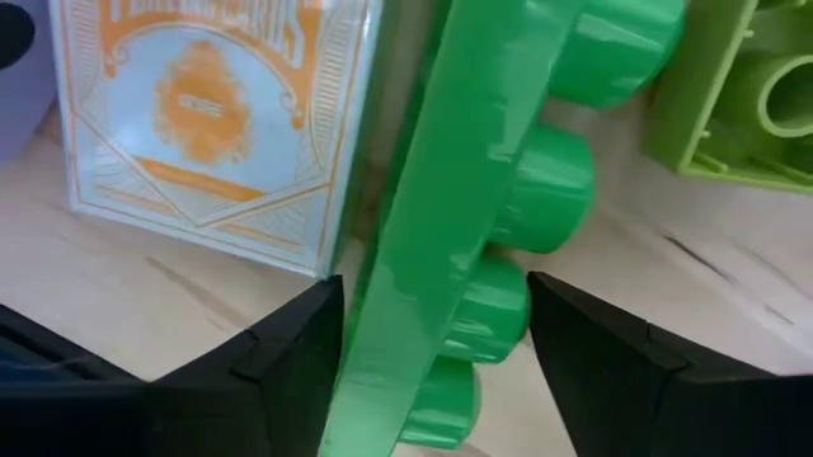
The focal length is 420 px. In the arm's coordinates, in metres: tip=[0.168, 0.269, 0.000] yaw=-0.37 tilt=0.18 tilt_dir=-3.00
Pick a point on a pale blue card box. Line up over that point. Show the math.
Pale blue card box: at (217, 114)
Where the gripper would land: (444, 298)
Gap right in the image ≈ -0.049 m
Gap up in the image ≈ 0.048 m
Image right, in the arm's axes = (cos(yaw), sin(yaw)) = (cos(-0.37), sin(-0.37)) = (0.932, -0.362)
Image up, in the arm's axes = (-sin(yaw), cos(yaw)) = (0.362, 0.932)
Move = gap right · image right + gap up · image up = -0.049 · (0.932, -0.362) + 0.048 · (0.362, 0.932) = (-0.028, 0.062) m
New position = tip + move = (0.168, 0.269) + (-0.028, 0.062) = (0.140, 0.331) m
Length of the move = √((-0.028)² + 0.062²) = 0.068 m
Lined up already (within 0.02 m)? 0.068 ≥ 0.02, so no
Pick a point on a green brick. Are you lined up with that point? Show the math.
Green brick: at (443, 217)
Where the gripper would land: (444, 298)
Gap right in the image ≈ -0.001 m
Gap up in the image ≈ 0.032 m
Image right, in the arm's axes = (cos(yaw), sin(yaw)) = (cos(-0.37), sin(-0.37)) = (0.932, -0.362)
Image up, in the arm's axes = (-sin(yaw), cos(yaw)) = (0.362, 0.932)
Move = gap right · image right + gap up · image up = -0.001 · (0.932, -0.362) + 0.032 · (0.362, 0.932) = (0.011, 0.030) m
New position = tip + move = (0.168, 0.269) + (0.011, 0.030) = (0.179, 0.299) m
Length of the move = √(0.011² + 0.030²) = 0.032 m
Lined up (within 0.02 m)? 0.032 ≥ 0.02, so no
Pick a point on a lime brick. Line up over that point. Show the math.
Lime brick: at (750, 88)
Where the gripper would land: (444, 298)
Gap right in the image ≈ 0.051 m
Gap up in the image ≈ 0.055 m
Image right, in the arm's axes = (cos(yaw), sin(yaw)) = (cos(-0.37), sin(-0.37)) = (0.932, -0.362)
Image up, in the arm's axes = (-sin(yaw), cos(yaw)) = (0.362, 0.932)
Move = gap right · image right + gap up · image up = 0.051 · (0.932, -0.362) + 0.055 · (0.362, 0.932) = (0.067, 0.033) m
New position = tip + move = (0.168, 0.269) + (0.067, 0.033) = (0.235, 0.302) m
Length of the move = √(0.067² + 0.033²) = 0.075 m
Lined up already (within 0.02 m)? 0.075 ≥ 0.02, so no
